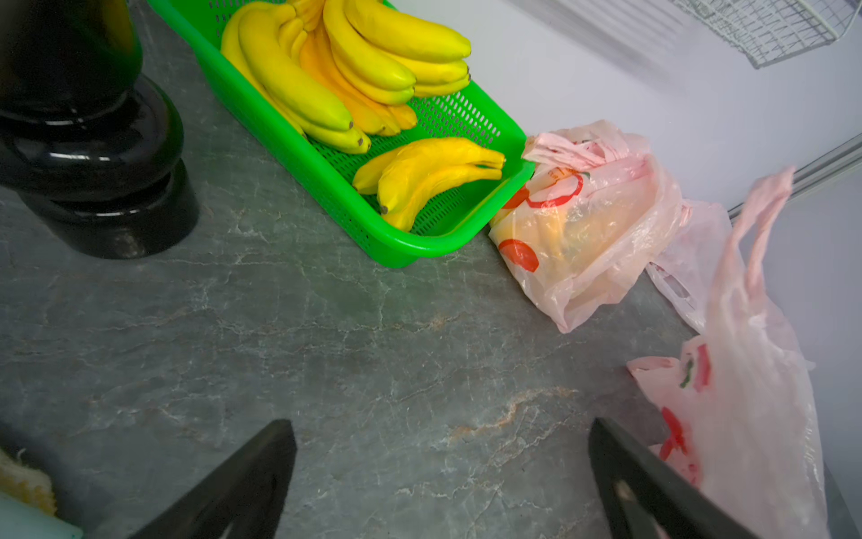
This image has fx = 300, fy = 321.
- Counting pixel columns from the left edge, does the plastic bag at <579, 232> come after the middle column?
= yes
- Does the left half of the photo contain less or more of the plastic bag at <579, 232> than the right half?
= less
